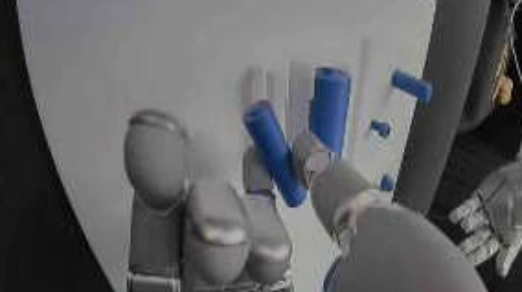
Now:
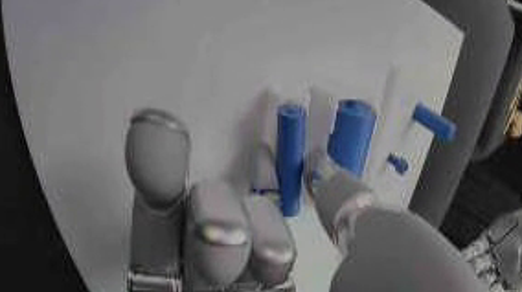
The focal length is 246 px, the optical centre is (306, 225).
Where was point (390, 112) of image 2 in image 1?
[368, 79]
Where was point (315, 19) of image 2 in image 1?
[291, 1]
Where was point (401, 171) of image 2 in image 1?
[385, 134]
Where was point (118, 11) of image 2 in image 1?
[121, 11]
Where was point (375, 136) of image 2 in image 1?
[354, 100]
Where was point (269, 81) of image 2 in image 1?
[252, 61]
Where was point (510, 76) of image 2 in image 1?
[491, 41]
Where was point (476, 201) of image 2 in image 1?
[468, 168]
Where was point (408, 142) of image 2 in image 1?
[390, 106]
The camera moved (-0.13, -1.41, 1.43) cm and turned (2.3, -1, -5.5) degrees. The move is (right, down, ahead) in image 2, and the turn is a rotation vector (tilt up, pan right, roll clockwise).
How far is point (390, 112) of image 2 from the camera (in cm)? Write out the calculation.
In image 1: (368, 79)
Lens distortion: too large to triangulate
Estimated depth ≈ 20.5 cm
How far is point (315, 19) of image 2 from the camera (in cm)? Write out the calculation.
In image 1: (291, 1)
Lens distortion: too large to triangulate
Estimated depth ≈ 11.6 cm
